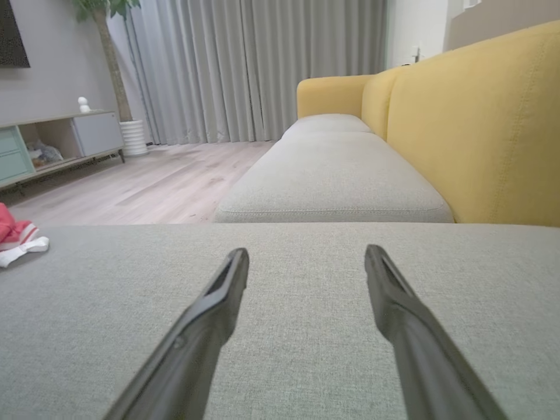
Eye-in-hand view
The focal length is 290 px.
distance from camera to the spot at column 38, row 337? I'd say 266 mm.
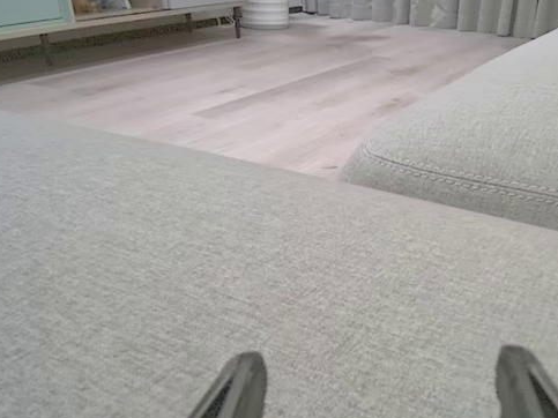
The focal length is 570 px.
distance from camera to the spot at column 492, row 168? I'd say 404 mm.
